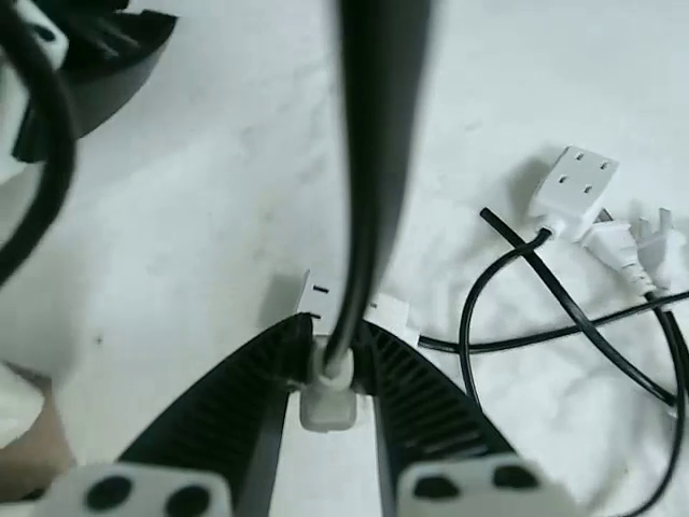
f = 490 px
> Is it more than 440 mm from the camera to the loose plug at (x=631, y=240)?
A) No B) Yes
A)
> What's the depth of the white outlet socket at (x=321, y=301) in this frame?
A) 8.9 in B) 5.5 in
A)
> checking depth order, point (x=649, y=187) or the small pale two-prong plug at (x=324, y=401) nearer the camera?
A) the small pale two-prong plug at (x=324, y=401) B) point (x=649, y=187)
A)
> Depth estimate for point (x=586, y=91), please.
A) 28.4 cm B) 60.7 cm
A)
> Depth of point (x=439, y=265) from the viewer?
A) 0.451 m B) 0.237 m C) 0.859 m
B)
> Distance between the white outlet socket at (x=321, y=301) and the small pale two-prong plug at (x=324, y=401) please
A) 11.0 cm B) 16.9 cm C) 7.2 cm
A)
